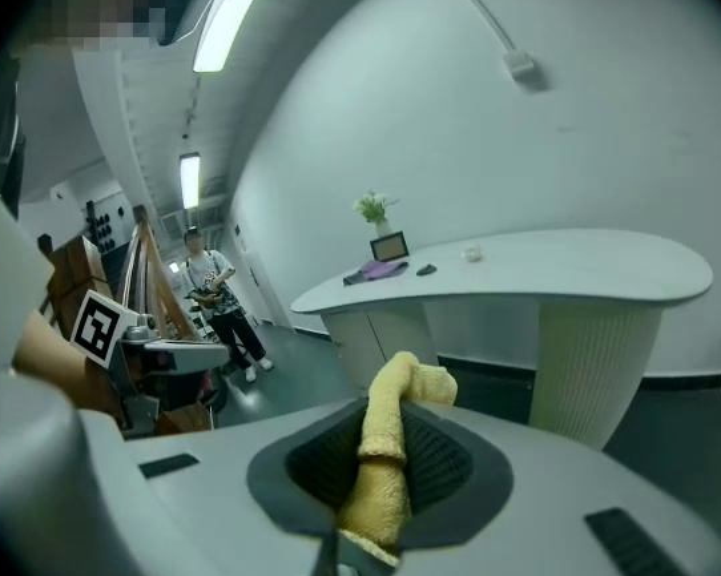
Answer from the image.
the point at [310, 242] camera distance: 160.3 cm
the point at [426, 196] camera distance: 80.6 cm
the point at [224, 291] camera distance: 175.2 cm
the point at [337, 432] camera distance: 7.2 cm
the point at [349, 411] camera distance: 8.5 cm
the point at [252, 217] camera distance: 230.2 cm
